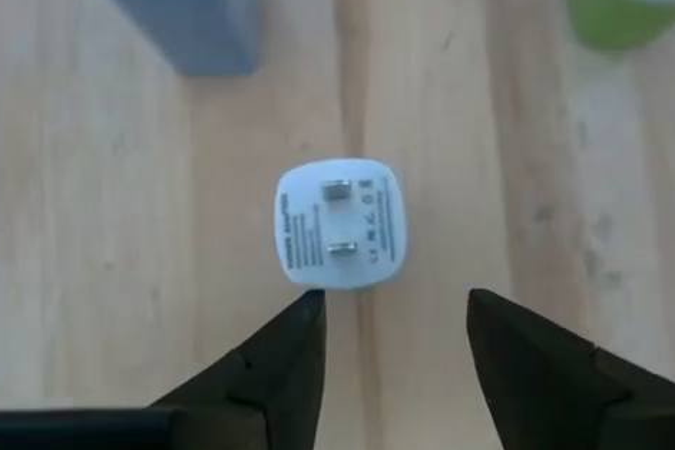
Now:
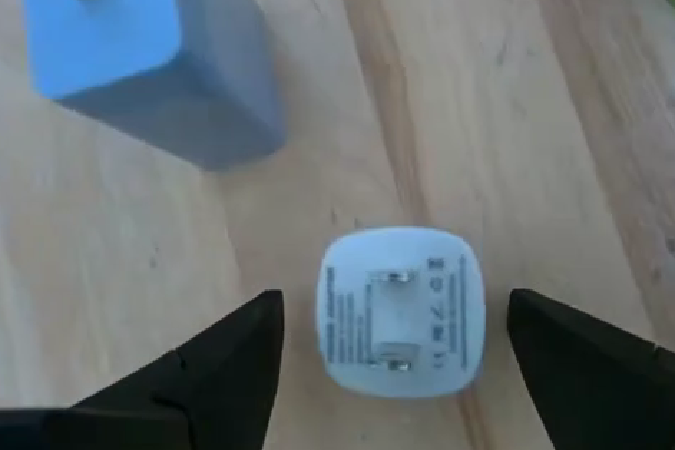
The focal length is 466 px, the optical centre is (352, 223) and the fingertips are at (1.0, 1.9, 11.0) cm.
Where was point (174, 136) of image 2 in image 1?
[169, 34]
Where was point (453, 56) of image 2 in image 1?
[409, 34]
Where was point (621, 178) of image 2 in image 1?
[514, 158]
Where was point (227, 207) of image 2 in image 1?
[192, 114]
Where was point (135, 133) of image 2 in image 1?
[138, 21]
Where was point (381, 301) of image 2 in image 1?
[327, 215]
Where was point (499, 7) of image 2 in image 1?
[453, 5]
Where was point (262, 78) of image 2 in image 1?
[251, 7]
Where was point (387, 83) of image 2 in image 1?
[352, 42]
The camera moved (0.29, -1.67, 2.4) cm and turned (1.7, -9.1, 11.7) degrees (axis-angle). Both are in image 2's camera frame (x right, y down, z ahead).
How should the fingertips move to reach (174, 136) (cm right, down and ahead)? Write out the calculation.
Match in image 1: (169, 34)
Lens distortion: small
With the camera's turn undone = (169, 34) rotated by (-1.7, 9.1, -11.7) degrees = (221, 90)
Shift in x = 221 - 174 = 47 px
Pixels from centre = 221 - 352 = -131 px
Depth = (focal length * move right - pixels from centre * move ahead) / shift = (466 * 0.29 - (-131) * 2.4) / 47 = (135.14 - (-314.4)) / 47 = 449.54 / 47 = 9.6 cm
Right of the camera = (x - centre x) * depth / focal length = (174 - 352) * 9.6 / 466 = -3.7 cm
Down from the camera = (y - centre y) * depth / focal length = (136 - 223) * 9.6 / 466 = -1.8 cm
Offset = (right, down, depth) - fingertips = (-3.7, -1.8, 9.6) - (1.0, 1.9, 11.0) = (-4.7, -3.7, -1.4) cm
If I closed now, would that point be between the fingertips? no
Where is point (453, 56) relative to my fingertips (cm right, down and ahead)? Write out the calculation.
Match in image 1: (409, 34)
Lens distortion: small
With the camera's turn undone = (409, 34) rotated by (-1.7, 9.1, -11.7) degrees = (445, 30)
Shift in y = 30 - 56 = -26 px
Pixels from centre = 30 - 223 = -193 px
Depth = (focal length * move down - pixels from centre * move ahead) / shift = (466 * (-1.67) - (-193) * 2.4) / (-26) = (-778.22 - (-463.2)) / (-26) = -315.02 / (-26) = 12.1 cm
Right of the camera = (x - centre x) * depth / focal length = (453 - 352) * 12.1 / 466 = 2.6 cm
Down from the camera = (y - centre y) * depth / focal length = (56 - 223) * 12.1 / 466 = -4.3 cm
Offset = (right, down, depth) - fingertips = (2.6, -4.3, 12.1) - (1.0, 1.9, 11.0) = (1.6, -6.2, 1.1) cm
If I closed now, would that point be between the fingertips? no
